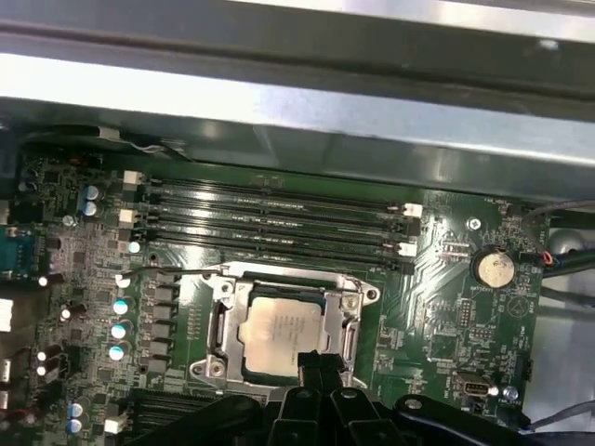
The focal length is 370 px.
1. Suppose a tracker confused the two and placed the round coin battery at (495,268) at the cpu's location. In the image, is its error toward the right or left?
Left.
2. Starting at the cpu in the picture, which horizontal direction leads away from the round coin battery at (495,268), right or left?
Left.
